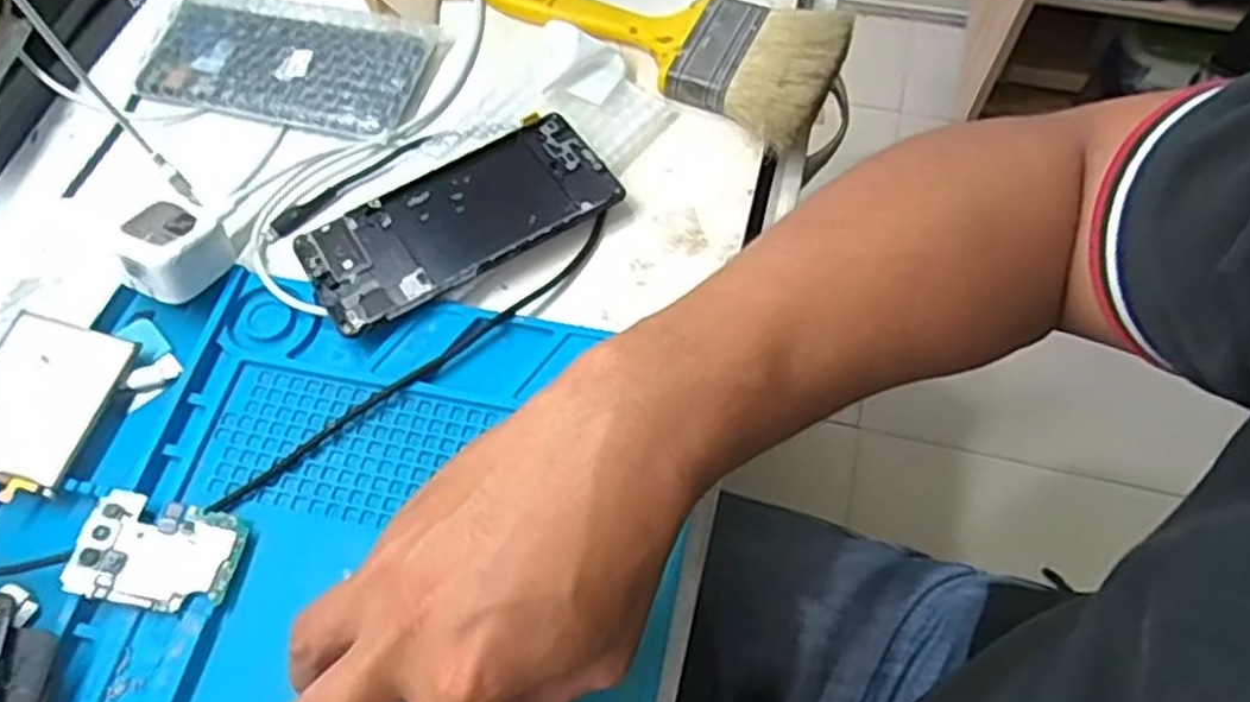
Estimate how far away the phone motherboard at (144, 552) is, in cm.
36.3
